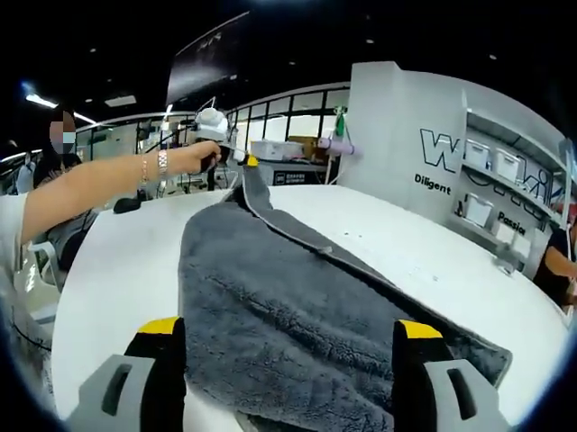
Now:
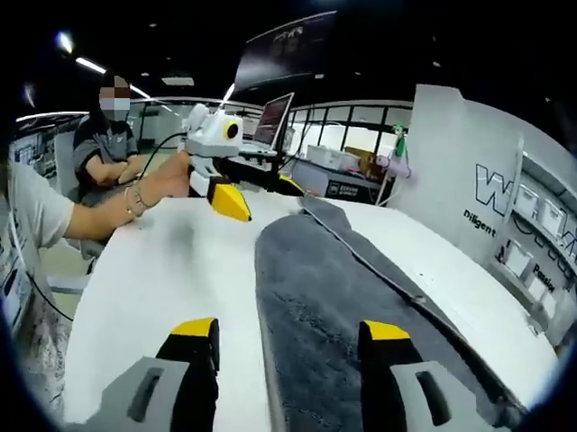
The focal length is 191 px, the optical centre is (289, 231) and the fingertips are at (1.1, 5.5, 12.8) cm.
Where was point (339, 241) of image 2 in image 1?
[257, 218]
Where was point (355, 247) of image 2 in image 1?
[272, 221]
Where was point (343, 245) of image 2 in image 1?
[260, 220]
